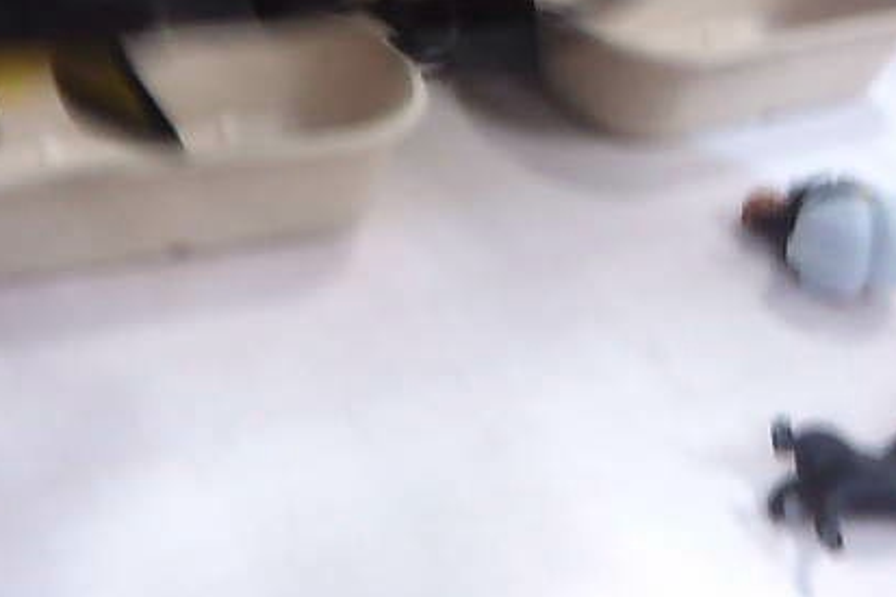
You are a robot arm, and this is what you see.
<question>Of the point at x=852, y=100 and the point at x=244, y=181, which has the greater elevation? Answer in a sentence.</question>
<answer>The one that's higher is the point at x=244, y=181.</answer>
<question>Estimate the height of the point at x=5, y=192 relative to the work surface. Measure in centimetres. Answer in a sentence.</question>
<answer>Measured up from the work surface, the point at x=5, y=192 is at 4.8 cm.</answer>
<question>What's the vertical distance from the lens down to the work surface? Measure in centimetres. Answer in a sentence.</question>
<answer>The camera is 20.9 cm above the work surface.</answer>
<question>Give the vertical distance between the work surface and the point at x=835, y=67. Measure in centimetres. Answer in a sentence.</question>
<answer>Relative to the work surface, the height of the point at x=835, y=67 is 2.6 cm.</answer>
